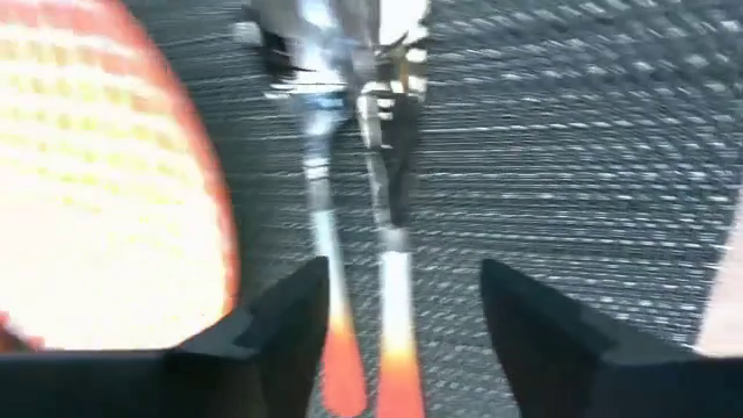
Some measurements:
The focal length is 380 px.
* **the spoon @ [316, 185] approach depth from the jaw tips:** 4.8 cm
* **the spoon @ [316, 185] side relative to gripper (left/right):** Left
